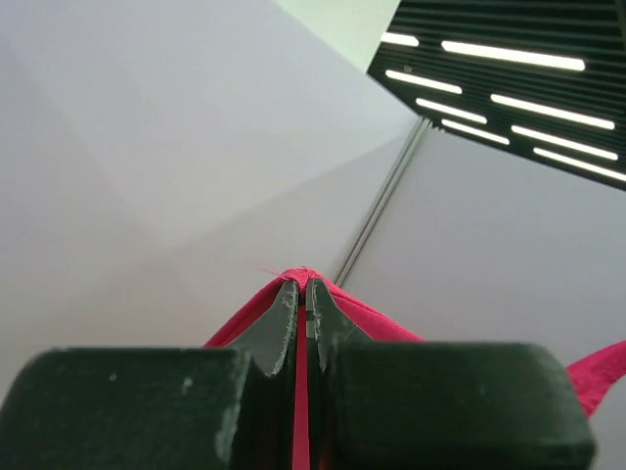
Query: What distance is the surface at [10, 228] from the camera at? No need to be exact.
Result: I'd estimate 62 cm.
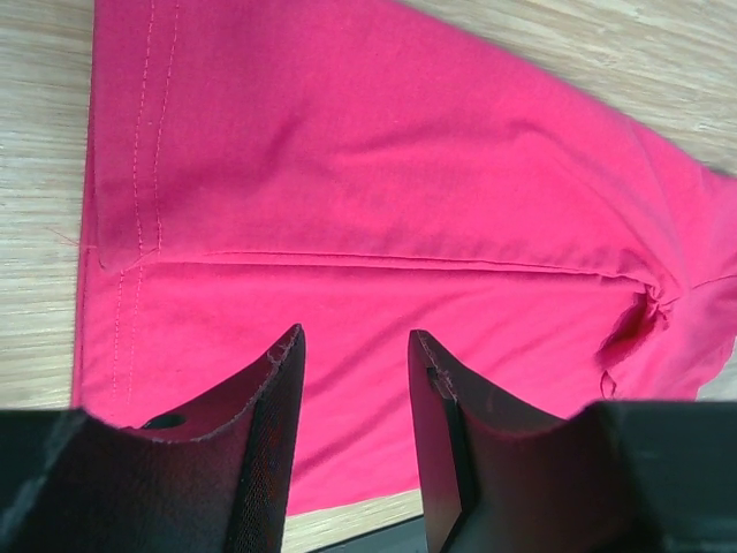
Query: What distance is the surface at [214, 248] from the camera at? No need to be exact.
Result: I'd estimate 19 cm.
